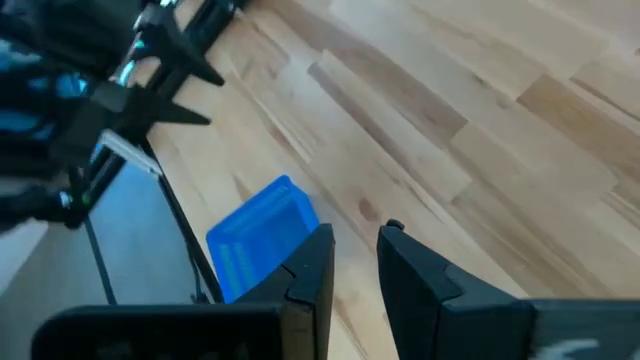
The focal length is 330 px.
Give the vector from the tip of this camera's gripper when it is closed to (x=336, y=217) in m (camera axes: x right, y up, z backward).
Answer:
(0.004, -0.026, -0.306)

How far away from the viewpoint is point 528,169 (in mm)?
324

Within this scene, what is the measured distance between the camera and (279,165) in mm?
474

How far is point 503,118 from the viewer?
34.3cm

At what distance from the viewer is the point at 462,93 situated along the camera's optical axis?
368 millimetres

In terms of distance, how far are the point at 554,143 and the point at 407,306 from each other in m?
0.323

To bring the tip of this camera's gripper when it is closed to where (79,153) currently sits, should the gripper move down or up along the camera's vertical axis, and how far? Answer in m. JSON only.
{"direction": "up", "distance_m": 0.038}

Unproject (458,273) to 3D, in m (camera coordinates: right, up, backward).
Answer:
(0.029, -0.020, -0.070)

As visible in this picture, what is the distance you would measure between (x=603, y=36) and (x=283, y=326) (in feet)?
1.385

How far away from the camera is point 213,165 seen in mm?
541

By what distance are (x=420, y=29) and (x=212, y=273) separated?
1.478 feet

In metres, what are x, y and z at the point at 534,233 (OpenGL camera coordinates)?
(0.202, -0.049, -0.311)

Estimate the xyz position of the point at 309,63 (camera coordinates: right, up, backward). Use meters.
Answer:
(-0.023, 0.177, -0.483)

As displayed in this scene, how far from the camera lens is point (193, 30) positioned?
1.998 feet

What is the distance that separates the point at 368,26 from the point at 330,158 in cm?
19.0

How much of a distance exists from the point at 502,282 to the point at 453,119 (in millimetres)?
179

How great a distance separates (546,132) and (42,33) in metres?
0.417

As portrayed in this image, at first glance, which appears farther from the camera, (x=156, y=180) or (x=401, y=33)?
(x=156, y=180)

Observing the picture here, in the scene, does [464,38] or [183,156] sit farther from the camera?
[183,156]

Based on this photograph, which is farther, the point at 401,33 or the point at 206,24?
the point at 206,24

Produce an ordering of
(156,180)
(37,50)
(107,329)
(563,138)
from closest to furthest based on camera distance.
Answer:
(107,329)
(37,50)
(563,138)
(156,180)

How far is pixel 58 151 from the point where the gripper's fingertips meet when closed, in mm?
223

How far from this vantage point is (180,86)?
0.629 m

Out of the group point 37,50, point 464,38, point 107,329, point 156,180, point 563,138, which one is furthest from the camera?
point 156,180

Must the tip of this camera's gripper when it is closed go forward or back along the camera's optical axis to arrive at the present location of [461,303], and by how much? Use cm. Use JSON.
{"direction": "back", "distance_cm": 5.1}

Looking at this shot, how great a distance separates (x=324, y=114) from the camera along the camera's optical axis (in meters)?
0.453

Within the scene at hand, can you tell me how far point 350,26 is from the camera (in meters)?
0.461
